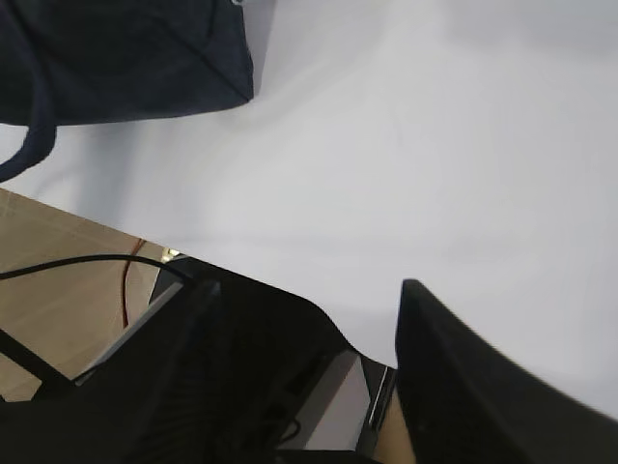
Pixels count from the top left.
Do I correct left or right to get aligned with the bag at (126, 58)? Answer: left
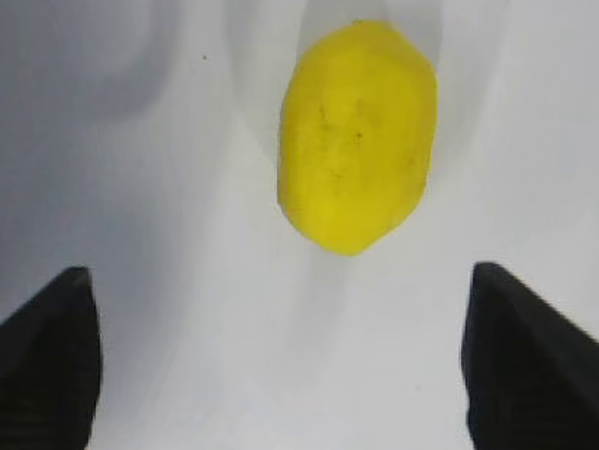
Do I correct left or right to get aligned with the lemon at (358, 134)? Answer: right
